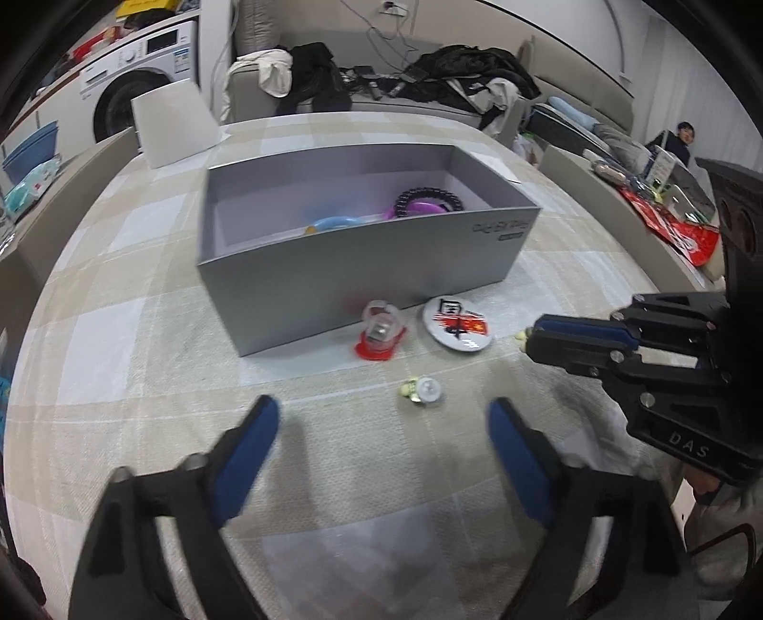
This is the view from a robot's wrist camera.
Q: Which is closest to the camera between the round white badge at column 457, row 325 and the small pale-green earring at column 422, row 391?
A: the small pale-green earring
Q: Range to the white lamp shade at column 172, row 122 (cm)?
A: around 24.0 cm
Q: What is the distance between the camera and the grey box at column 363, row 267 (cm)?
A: around 12.7 cm
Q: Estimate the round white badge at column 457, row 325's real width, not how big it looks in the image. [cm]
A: around 4.2 cm
